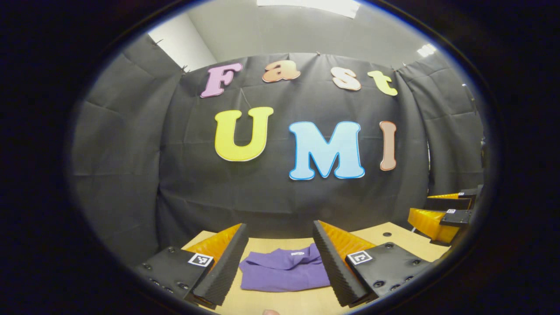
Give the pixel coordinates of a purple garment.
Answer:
(285, 271)

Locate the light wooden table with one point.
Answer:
[393,236]

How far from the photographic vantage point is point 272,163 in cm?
69.2

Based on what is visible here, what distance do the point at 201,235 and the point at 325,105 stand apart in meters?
1.102

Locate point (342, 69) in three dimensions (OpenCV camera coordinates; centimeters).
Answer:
(47.2, -77.6, 76.1)

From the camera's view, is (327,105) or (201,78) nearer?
(327,105)

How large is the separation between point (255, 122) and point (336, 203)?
2.136 ft

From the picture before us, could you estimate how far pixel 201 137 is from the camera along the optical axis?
0.754 meters

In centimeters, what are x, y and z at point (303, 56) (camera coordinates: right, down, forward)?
(19.0, -94.3, 81.0)

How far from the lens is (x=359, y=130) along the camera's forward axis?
0.672m

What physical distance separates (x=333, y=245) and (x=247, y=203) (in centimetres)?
65.5

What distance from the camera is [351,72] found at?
750 millimetres

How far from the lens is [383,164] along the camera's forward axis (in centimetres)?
63.9

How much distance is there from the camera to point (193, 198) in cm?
70.0

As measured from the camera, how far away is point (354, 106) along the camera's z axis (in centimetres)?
70.6

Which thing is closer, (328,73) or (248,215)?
(248,215)

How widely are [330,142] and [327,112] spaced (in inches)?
8.18

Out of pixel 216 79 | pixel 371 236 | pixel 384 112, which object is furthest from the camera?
pixel 216 79

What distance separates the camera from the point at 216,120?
764mm
